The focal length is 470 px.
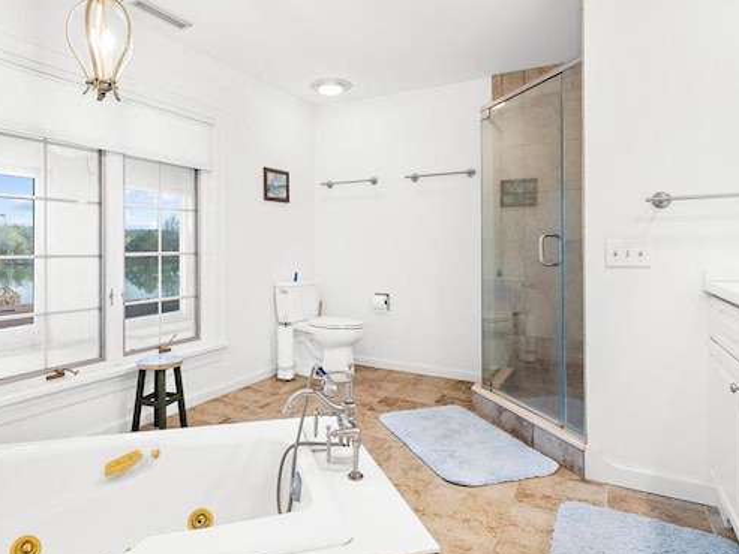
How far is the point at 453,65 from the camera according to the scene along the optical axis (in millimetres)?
3410

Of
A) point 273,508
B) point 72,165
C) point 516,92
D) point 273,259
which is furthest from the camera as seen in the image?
point 273,259

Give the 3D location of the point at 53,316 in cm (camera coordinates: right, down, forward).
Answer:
(-166, 21, 234)

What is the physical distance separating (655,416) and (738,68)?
147 cm

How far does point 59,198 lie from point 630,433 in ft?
9.81

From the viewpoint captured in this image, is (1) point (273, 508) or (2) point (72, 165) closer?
(1) point (273, 508)

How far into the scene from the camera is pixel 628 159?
7.08ft

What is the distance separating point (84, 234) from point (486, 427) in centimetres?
253

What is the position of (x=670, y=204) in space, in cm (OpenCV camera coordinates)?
(126, -31, 210)

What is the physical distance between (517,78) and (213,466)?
3341 millimetres

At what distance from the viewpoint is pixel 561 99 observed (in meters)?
2.60

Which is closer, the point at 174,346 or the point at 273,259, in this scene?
the point at 174,346

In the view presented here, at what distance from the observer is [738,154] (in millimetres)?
2012

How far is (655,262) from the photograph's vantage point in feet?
7.00

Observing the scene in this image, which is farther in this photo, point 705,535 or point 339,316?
point 339,316

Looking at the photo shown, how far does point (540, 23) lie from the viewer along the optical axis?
9.30ft

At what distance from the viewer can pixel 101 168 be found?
2511mm

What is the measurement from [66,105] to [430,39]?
2.18 metres

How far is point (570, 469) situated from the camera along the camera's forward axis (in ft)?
7.81

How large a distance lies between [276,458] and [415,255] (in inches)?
98.3

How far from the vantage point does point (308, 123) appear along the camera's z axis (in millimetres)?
4183

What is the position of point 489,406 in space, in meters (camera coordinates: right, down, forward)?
(0.72, 0.79, 3.02)

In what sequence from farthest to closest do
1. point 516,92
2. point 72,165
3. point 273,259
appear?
point 273,259 > point 516,92 > point 72,165
